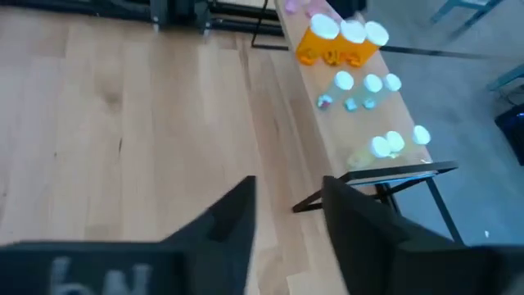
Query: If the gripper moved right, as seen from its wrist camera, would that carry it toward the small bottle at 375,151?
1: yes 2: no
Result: 1
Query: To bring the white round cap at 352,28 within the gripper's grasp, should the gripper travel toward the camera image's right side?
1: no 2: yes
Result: 2
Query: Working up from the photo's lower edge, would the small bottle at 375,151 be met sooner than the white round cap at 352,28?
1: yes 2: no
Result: 1
